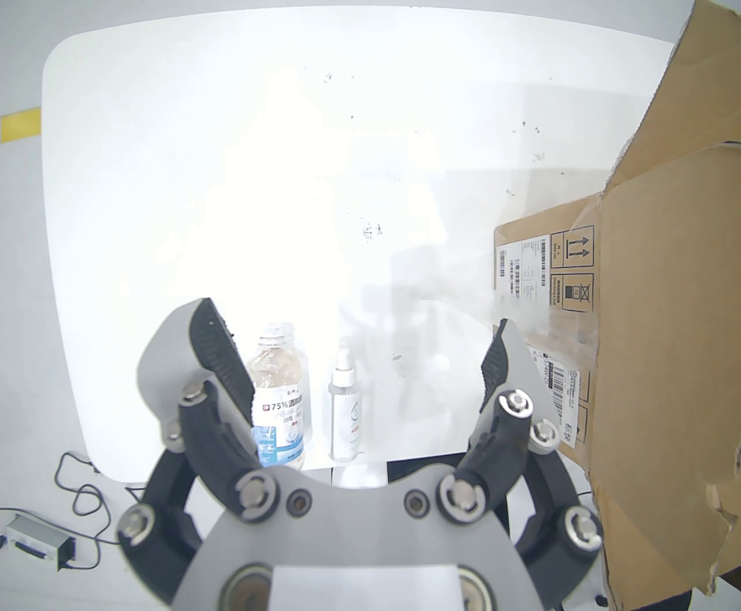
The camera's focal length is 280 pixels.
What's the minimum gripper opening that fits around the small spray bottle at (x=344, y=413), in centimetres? 3.8
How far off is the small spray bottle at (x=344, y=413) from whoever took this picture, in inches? 13.1
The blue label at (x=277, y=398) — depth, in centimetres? 30.1
